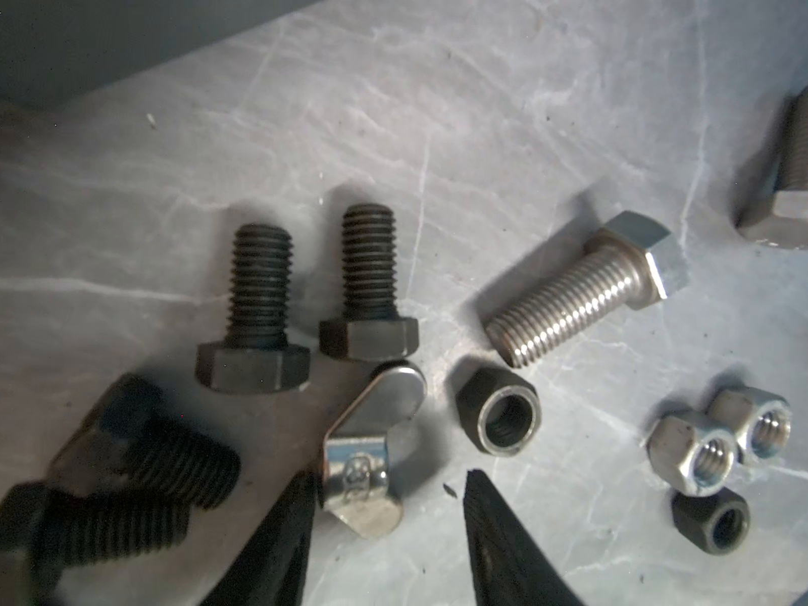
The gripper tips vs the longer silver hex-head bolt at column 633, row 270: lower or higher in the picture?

The gripper tips are lower in the picture.

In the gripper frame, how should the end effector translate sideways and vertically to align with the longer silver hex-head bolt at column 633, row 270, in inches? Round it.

It's 3 inches right and 2 inches up in the gripper's frame.

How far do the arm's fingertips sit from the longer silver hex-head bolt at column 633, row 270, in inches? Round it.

3 inches.

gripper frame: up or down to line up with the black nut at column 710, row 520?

In the tool frame, pointing straight at the black nut at column 710, row 520 requires the gripper to move down.

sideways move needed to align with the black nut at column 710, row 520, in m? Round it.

Right: 0.11 metres.

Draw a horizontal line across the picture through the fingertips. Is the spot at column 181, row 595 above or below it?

The spot at column 181, row 595 appears below the fingertips in the picture.

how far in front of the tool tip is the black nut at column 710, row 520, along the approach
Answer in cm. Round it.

1 centimetre.

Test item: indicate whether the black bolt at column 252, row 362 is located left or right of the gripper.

Left.

